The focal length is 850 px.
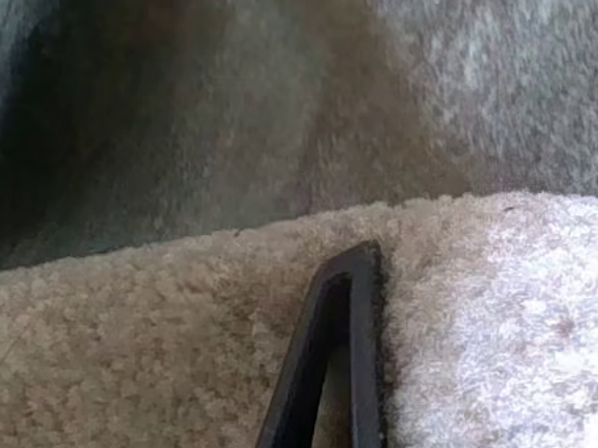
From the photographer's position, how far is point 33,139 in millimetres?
588

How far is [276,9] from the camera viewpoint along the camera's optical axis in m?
0.393

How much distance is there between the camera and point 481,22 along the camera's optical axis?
0.305 meters

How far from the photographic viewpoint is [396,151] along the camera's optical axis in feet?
1.113

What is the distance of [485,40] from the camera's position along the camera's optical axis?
30.4 cm

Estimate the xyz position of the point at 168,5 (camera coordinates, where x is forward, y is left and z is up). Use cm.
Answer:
(45.9, 6.7, 11.3)

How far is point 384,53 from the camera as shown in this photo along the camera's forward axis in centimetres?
34.2

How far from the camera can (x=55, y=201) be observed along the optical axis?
1.879ft

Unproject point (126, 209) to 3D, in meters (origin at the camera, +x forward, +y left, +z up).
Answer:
(0.506, 0.100, 0.007)

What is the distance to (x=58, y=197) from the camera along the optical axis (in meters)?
0.572

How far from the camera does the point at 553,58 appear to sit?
0.281 m
